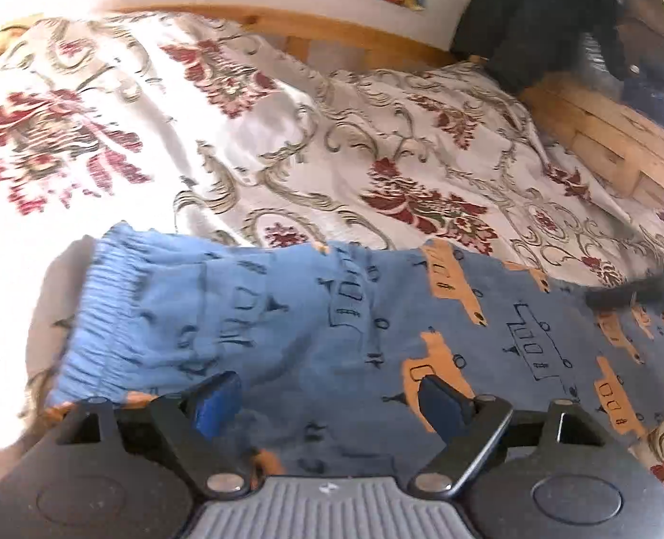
| farther target (point (x=401, y=336), point (x=248, y=376)) | Point (x=401, y=336). |
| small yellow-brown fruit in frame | No. |
